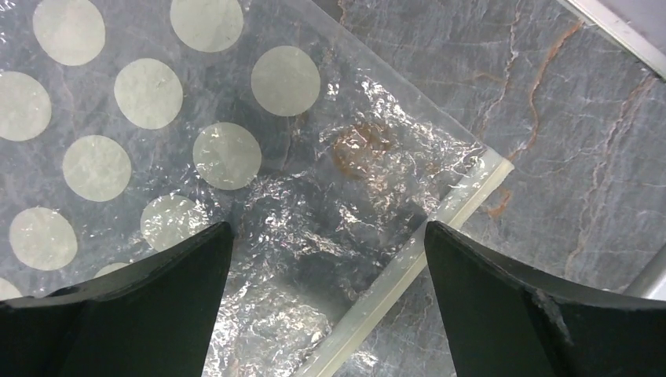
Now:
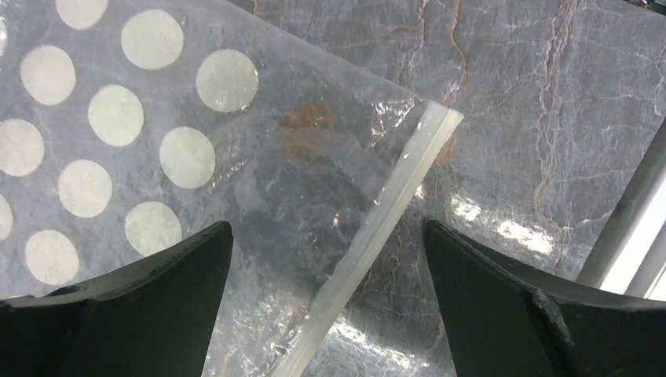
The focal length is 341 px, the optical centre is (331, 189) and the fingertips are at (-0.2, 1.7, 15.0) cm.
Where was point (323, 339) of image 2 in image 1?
[343, 363]
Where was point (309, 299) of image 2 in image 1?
[335, 320]
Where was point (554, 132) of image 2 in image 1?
[598, 206]
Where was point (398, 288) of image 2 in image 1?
[426, 325]
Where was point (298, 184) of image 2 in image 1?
[343, 202]
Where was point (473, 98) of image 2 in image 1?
[536, 160]
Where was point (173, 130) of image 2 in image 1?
[215, 124]
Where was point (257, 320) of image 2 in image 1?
[276, 333]
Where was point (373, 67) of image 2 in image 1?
[450, 109]
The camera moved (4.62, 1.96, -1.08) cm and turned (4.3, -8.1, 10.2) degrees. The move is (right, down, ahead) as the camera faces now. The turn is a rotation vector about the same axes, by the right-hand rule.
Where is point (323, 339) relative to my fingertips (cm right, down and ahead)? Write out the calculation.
In image 1: (343, 363)
Lens distortion: small
With the camera's turn undone = (343, 363) rotated by (-4.3, 8.1, -10.2) degrees = (428, 391)
Disparity in x = 428 − 323 = 105 px
Pixels from centre = 428 − 331 = 97 px
Depth = (focal length × move right − pixels from centre × move ahead) / disparity = (341 × 4.62 − 97 × (-1.08)) / 105 = (1575.42 − (-104.76)) / 105 = 1680.18 / 105 = 16.0 cm
Right of the camera = (x − centre x) × depth / focal length = (323 − 331) × 16.0 / 341 = -0.4 cm
Down from the camera = (y − centre y) × depth / focal length = (339 − 189) × 16.0 / 341 = 7.0 cm
From the fingertips = (right, down, depth) − fingertips = (-0.4, 7.0, 16.0) − (-0.2, 1.7, 15.0) = (-0.2, 5.3, 1.0) cm
Between the fingers? no
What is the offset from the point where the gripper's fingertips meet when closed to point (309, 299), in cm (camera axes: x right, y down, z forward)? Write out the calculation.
In image 1: (335, 320)
Lens distortion: small
With the camera's turn undone = (335, 320) rotated by (-4.3, 8.1, -10.2) degrees = (411, 345)
Disparity in x = 411 − 309 = 102 px
Pixels from centre = 411 − 331 = 80 px
Depth = (focal length × move right − pixels from centre × move ahead) / disparity = (341 × 4.62 − 80 × (-1.08)) / 102 = (1575.42 − (-86.4)) / 102 = 1661.82 / 102 = 16.3 cm
Right of the camera = (x − centre x) × depth / focal length = (309 − 331) × 16.3 / 341 = -1.1 cm
Down from the camera = (y − centre y) × depth / focal length = (299 − 189) × 16.3 / 341 = 5.3 cm
From the fingertips = (right, down, depth) − fingertips = (-1.1, 5.3, 16.3) − (-0.2, 1.7, 15.0) = (-0.9, 3.6, 1.3) cm
Between the fingers? no
